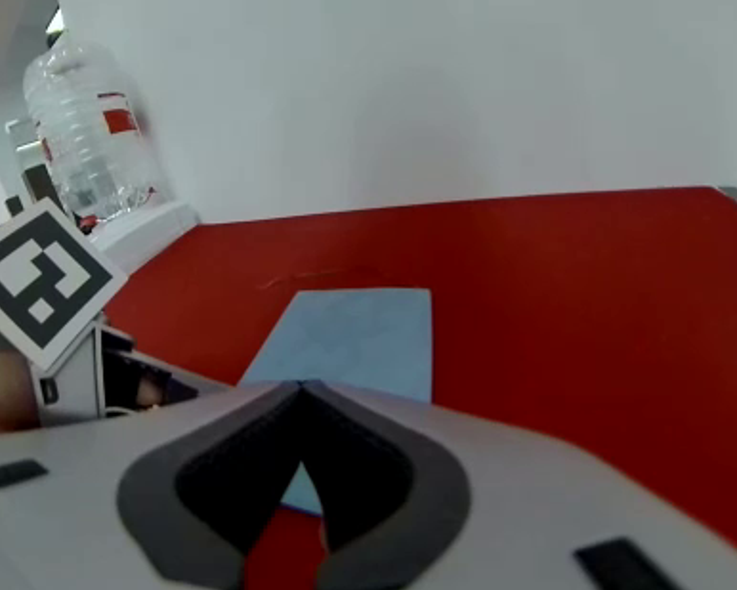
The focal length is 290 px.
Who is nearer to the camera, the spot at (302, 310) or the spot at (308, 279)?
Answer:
The spot at (302, 310)
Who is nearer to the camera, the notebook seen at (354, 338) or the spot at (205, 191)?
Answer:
The notebook seen at (354, 338)
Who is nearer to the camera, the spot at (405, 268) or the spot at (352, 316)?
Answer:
The spot at (352, 316)
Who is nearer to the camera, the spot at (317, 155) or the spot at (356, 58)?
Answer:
The spot at (356, 58)
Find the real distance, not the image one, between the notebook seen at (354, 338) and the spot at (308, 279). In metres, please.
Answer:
0.143 metres
